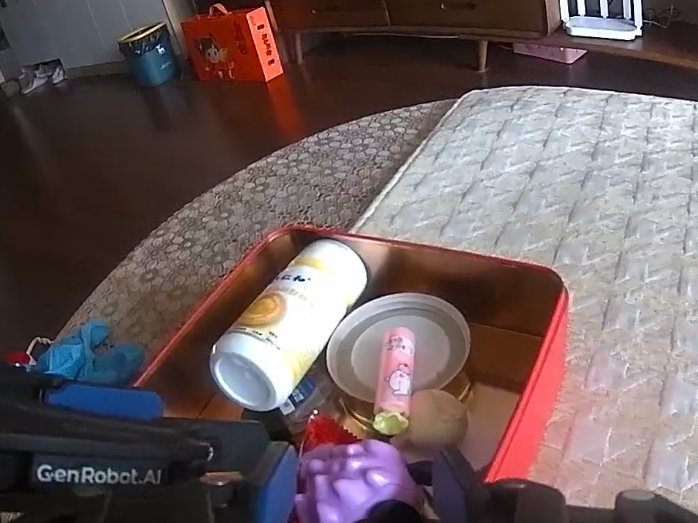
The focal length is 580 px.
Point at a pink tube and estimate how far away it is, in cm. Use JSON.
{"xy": [393, 394], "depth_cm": 25.5}
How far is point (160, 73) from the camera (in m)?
2.516
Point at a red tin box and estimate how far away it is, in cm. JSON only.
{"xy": [513, 303], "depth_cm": 29.7}
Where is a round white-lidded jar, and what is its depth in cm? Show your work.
Location: (286, 328)
Edges: (258, 297), (322, 350)
Apparent span = sqrt((322 - 258)**2 + (350 - 297)**2) = 83 px
Physical span ~ 4.2 cm
Distance = focal length * physical span / apparent span = 580 * 4.2 / 83 = 29.3 cm
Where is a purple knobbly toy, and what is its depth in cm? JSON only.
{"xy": [359, 502], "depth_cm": 21.9}
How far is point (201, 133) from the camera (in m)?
1.955
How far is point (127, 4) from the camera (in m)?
2.507
